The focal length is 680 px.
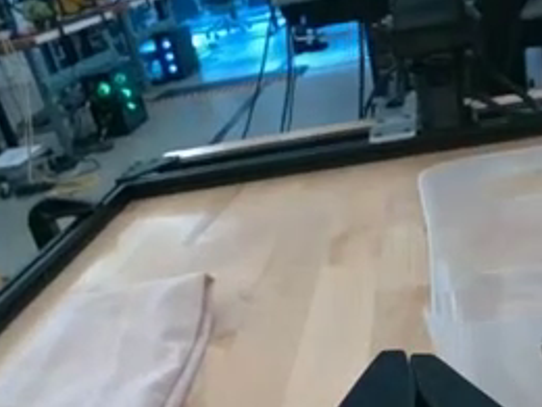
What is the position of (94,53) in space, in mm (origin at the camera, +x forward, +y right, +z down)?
(5206, -1251, -1071)

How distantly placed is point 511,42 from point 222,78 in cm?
463.0

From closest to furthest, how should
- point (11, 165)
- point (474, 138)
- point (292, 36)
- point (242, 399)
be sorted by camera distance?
point (242, 399), point (474, 138), point (292, 36), point (11, 165)

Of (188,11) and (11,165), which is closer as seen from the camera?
(11,165)

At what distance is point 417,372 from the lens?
0.308ft

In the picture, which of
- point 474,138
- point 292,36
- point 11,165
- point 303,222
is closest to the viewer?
point 303,222

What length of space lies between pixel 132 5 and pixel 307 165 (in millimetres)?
4659

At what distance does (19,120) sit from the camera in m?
4.67

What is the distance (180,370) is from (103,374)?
0.05 meters

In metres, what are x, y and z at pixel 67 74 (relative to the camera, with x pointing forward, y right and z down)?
(4.814, -1.337, -0.849)

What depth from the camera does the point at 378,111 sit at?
809mm

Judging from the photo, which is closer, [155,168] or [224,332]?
[224,332]

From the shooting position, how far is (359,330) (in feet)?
1.38

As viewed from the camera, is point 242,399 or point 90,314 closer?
point 242,399

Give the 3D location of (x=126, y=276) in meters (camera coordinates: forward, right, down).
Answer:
(0.593, -0.122, 0.064)

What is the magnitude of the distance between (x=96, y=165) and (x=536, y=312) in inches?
164.33

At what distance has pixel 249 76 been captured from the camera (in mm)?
5461

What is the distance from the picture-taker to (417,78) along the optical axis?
2.311ft

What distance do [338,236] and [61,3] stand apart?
481.3 cm

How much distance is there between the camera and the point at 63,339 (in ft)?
1.57

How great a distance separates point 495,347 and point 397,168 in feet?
1.42

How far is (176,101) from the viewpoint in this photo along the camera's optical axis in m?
5.65

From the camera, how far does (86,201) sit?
0.74m
